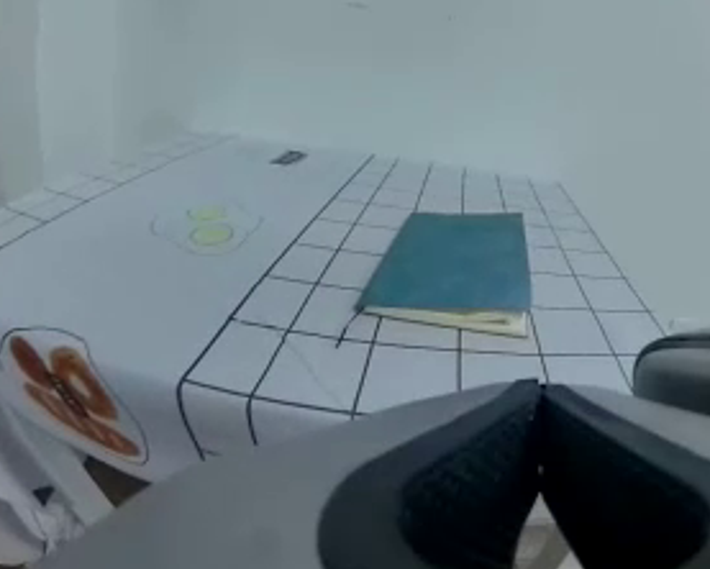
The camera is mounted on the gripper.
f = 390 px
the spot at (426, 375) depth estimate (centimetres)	28.6
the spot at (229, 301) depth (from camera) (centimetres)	36.3
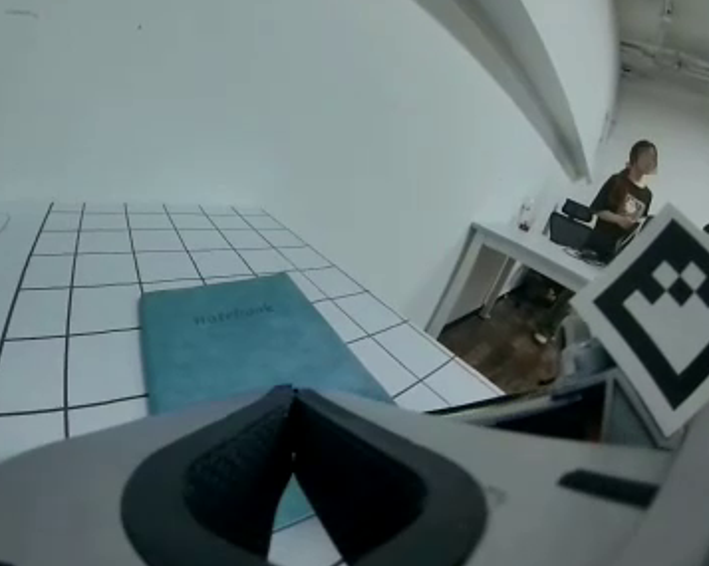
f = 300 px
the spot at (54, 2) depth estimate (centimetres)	16.3
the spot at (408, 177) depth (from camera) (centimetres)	87.7
